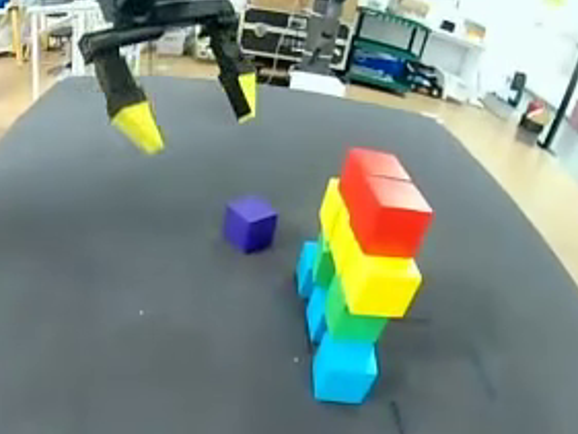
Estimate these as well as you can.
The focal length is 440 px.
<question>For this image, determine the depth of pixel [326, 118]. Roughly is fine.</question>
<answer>Around 64 cm.</answer>
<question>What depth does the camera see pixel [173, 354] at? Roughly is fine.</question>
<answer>Roughly 25 cm.</answer>
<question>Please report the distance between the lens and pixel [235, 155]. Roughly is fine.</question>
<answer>Roughly 48 cm.</answer>
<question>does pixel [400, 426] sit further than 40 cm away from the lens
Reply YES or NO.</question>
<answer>NO</answer>
